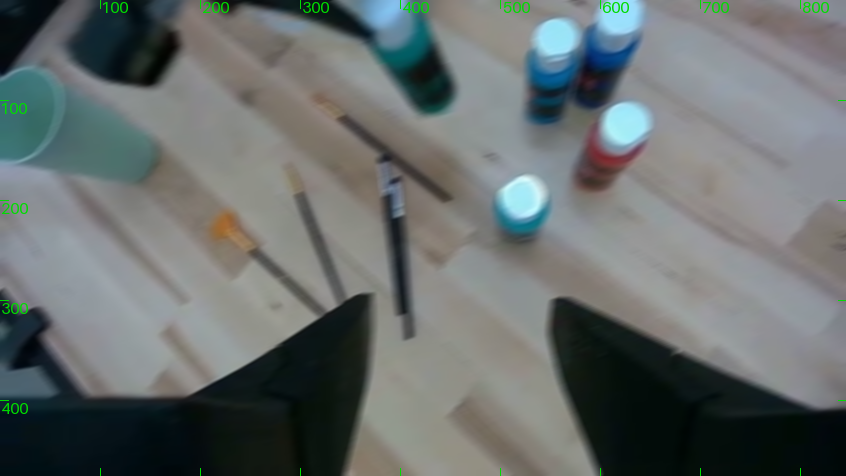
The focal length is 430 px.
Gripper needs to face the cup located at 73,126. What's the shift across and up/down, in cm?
left: 30.1 centimetres; up: 2.1 centimetres
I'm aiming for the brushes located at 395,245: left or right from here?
left
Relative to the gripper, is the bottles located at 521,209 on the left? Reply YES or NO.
NO
